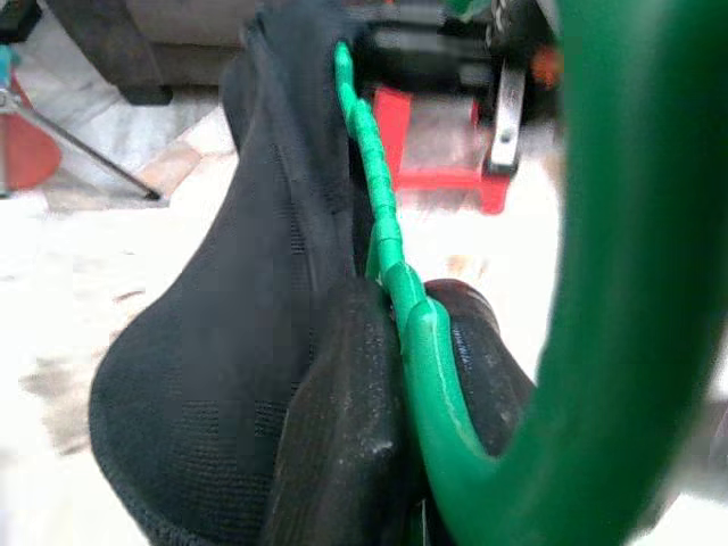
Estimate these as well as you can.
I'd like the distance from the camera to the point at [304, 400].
About 61 millimetres.
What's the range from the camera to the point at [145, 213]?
About 1045 millimetres.
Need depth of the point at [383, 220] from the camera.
About 97 millimetres.
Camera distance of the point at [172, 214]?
About 1043 millimetres.
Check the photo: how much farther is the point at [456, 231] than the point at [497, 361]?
About 1005 millimetres.
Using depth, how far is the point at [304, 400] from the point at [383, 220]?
About 48 millimetres.
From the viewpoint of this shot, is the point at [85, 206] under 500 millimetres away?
No.
